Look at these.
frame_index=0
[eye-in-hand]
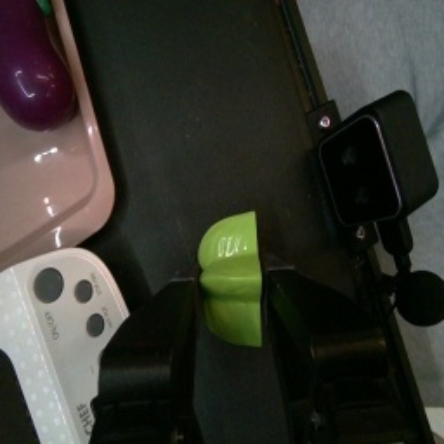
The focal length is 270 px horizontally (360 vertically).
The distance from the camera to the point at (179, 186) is 7 inches.
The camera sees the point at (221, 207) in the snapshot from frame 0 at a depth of 7 inches.
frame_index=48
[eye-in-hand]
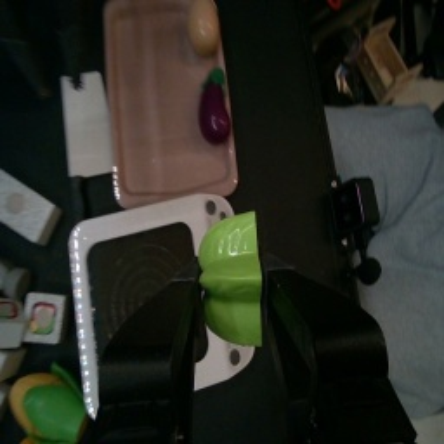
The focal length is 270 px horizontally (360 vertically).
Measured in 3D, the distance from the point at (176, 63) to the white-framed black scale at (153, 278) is 8 inches.
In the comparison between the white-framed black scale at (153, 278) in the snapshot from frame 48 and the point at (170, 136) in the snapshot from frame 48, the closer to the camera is the white-framed black scale at (153, 278) in the snapshot from frame 48.
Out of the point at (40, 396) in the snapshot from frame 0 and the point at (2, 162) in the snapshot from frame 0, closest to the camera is the point at (40, 396) in the snapshot from frame 0.
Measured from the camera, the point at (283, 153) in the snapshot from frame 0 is 7 inches away.
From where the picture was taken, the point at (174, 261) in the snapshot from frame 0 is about 7 inches away.
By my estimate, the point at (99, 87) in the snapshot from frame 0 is 7 inches from the camera.
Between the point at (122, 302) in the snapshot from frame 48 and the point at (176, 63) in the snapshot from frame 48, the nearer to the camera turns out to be the point at (122, 302) in the snapshot from frame 48.
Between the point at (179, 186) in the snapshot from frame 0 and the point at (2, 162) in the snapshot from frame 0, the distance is 4 inches.
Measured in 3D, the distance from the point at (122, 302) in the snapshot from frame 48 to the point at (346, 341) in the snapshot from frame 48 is 10 inches.
